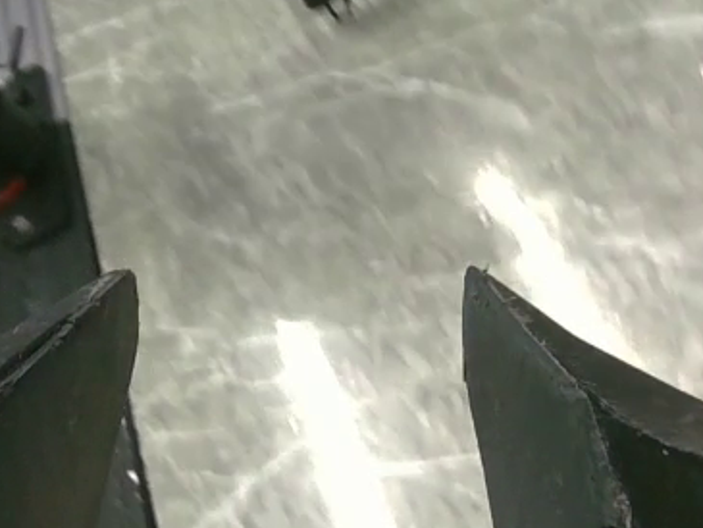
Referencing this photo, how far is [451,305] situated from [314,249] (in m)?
0.101

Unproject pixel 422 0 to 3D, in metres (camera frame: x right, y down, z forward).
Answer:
(0.054, -0.198, 0.557)

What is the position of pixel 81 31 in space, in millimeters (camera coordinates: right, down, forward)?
(-257, -221, 695)

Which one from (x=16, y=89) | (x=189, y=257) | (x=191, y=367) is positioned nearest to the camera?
(x=191, y=367)

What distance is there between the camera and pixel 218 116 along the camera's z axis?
0.580 metres

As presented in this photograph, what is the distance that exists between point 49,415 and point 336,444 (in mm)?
346

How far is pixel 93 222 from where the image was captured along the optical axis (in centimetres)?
57.9

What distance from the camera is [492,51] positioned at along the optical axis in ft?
1.688

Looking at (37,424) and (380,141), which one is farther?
(380,141)

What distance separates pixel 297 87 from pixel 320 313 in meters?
0.187

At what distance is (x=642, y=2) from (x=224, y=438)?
1.263 ft

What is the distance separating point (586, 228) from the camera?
1.437 feet

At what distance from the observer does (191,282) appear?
0.521 m

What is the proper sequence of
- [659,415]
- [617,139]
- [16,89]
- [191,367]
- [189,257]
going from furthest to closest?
[16,89] > [189,257] > [191,367] > [617,139] > [659,415]

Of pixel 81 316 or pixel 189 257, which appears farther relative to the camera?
pixel 189 257

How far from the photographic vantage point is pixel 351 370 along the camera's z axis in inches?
17.79

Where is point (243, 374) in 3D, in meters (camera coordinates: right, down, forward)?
(-0.067, 0.068, 0.475)

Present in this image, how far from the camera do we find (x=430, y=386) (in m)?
0.431

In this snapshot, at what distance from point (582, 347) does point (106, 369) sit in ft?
0.250

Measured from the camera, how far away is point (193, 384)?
1.593 ft

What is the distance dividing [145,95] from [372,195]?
0.801 ft

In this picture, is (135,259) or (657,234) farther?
(135,259)

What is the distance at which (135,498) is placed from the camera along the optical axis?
0.464 metres
